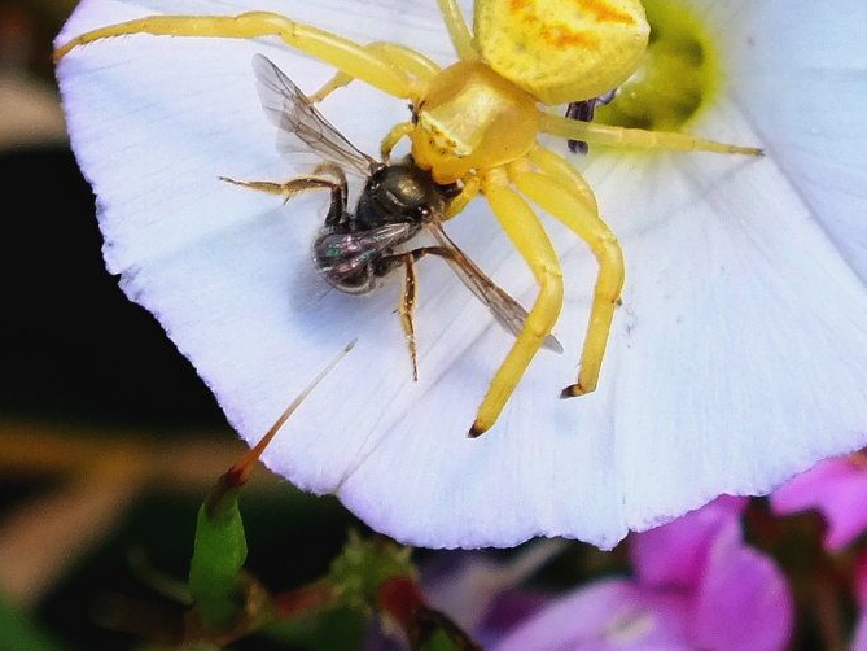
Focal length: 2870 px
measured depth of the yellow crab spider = 3.0 inches.
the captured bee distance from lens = 2.9 inches.
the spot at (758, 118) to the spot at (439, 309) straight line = 0.4 inches.
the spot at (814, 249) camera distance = 2.7 inches.
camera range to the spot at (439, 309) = 2.9 inches.
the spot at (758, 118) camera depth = 2.8 inches.
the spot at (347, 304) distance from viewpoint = 2.9 inches.
